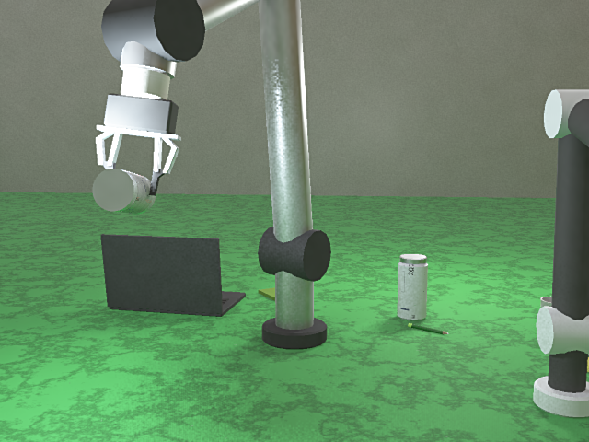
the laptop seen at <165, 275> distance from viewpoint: 1.56 metres
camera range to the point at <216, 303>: 1.55 metres
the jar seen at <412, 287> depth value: 1.51 metres
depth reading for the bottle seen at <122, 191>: 0.91 metres
